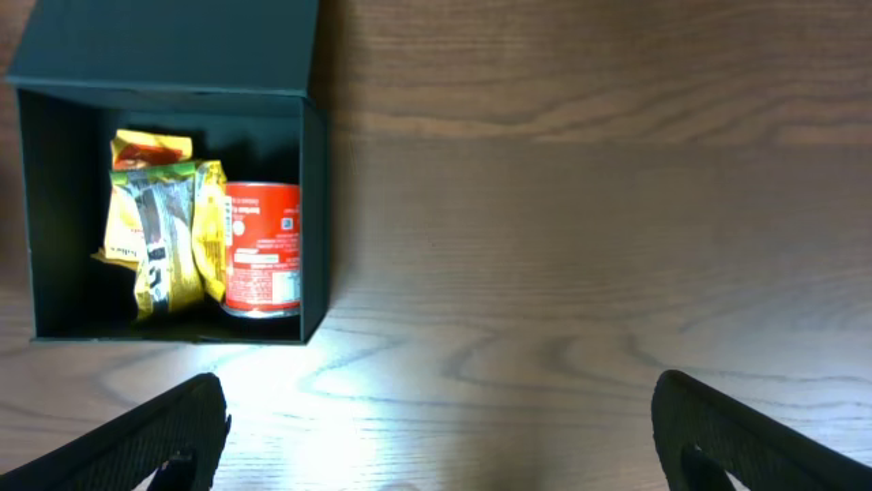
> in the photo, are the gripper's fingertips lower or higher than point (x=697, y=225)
Lower.
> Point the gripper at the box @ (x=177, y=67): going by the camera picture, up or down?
up
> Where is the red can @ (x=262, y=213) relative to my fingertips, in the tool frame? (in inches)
left 5.1, then down 1.8, then forward 9.3
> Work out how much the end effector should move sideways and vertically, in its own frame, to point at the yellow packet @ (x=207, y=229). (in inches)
left 7.1, then down 2.5
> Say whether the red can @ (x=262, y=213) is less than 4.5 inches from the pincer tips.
No.
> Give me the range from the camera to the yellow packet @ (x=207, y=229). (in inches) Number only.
13.8
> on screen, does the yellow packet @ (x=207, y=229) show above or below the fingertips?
Above.
